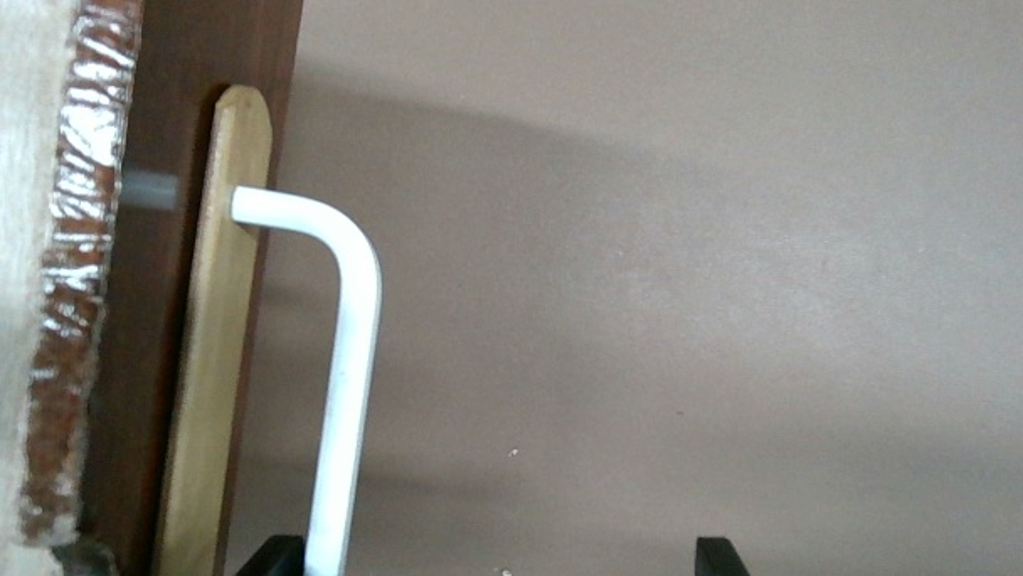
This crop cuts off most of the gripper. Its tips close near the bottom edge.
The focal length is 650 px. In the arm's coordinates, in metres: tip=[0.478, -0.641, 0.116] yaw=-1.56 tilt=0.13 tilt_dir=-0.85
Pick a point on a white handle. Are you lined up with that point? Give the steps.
White handle: pixel (263, 208)
Going straight down, the gripper lands at: (494, 465)
Error right in the picture ≈ -0.047 m
Error up in the picture ≈ 0.087 m
Picture right, in the arm's axes = (cos(yaw), sin(yaw)) = (cos(-1.56), sin(-1.56)) = (0.011, -1.000)
Picture up, in the arm's axes = (-sin(yaw), cos(yaw)) = (1.000, 0.011)
Move = error right · picture right + error up · picture up = -0.047 · (0.011, -1.000) + 0.087 · (1.000, 0.011) = (0.086, 0.048) m
New position = tip + move = (0.478, -0.641) + (0.086, 0.048) = (0.564, -0.593) m
Distance to move = √(0.086² + 0.048²) = 0.098 m
Lined up (within 0.02 m)? 0.098 ≥ 0.02, so no
